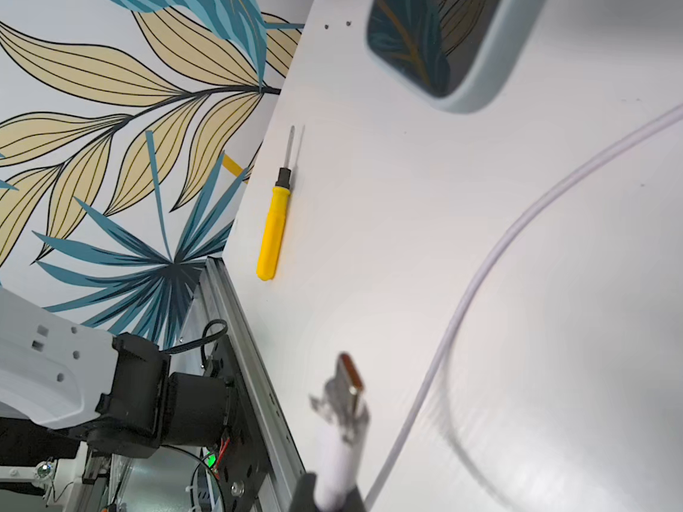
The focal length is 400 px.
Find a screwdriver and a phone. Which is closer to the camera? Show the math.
Screwdriver: pixel (276, 218), depth ≈ 42.1 cm
Phone: pixel (471, 26), depth ≈ 8.9 cm
Compare the depths: 8.9 < 42.1
Closer to the camera: phone
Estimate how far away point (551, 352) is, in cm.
16.2
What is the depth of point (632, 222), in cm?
14.8
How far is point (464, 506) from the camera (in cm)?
17.8
